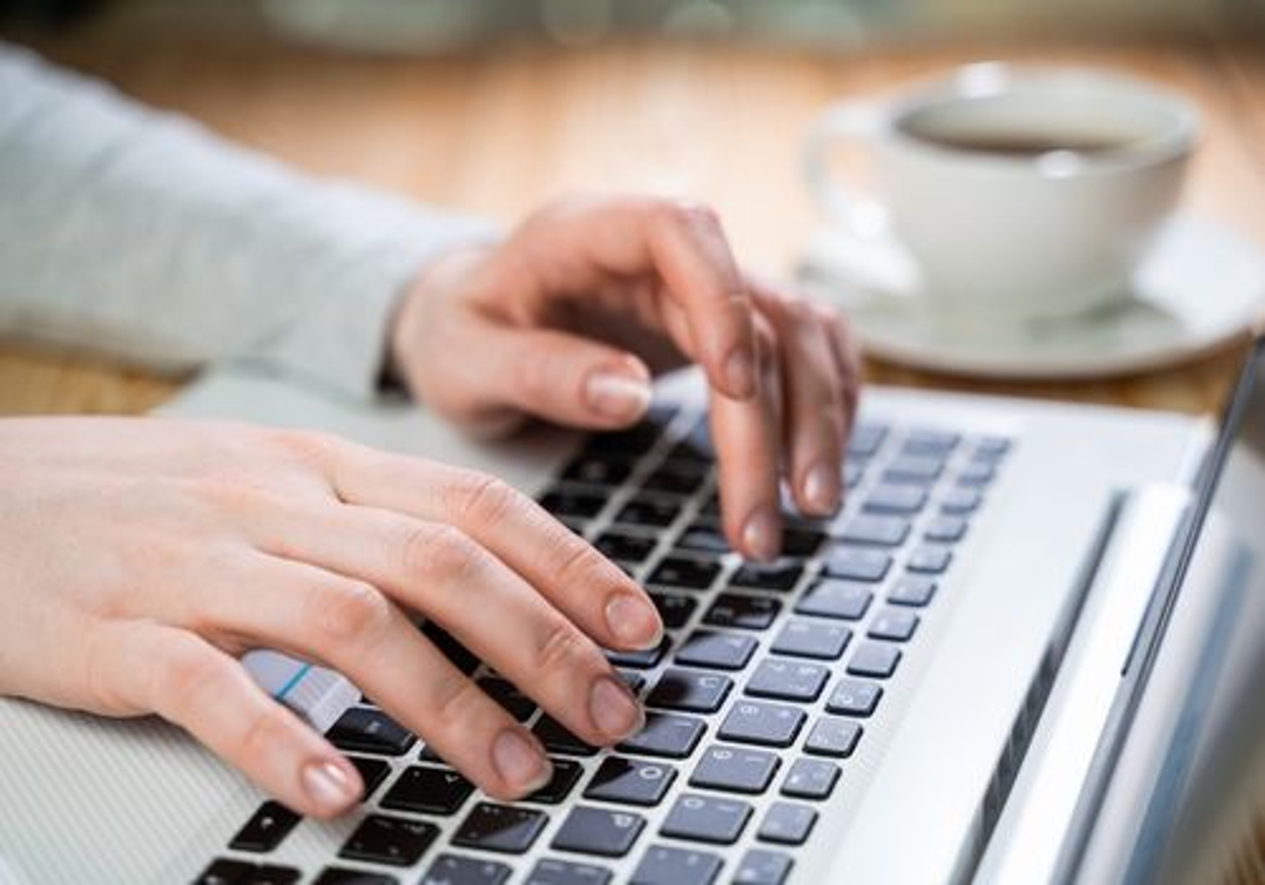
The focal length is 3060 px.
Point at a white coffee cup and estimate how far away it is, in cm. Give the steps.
Pixel: (1013, 185)
Endpoints: (810, 185), (1180, 185)
Apparent size = 1180 - 810 = 370 px
Actual size ≈ 9.7 cm
Distance from the camera = focal length * actual size / apparent size = 3060 * 9.7 / 370 = 80.2 cm
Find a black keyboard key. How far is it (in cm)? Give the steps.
Pixel: (390, 840)
Endpoints: (342, 845), (438, 833)
Apparent size = sqrt((438 - 342)^2 + (845 - 833)^2) = 97 px
Actual size ≈ 1.7 cm
Distance from the camera = focal length * actual size / apparent size = 3060 * 1.7 / 97 = 53.6 cm
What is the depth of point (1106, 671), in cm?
61.1
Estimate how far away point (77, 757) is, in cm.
58.3
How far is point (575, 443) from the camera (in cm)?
71.4
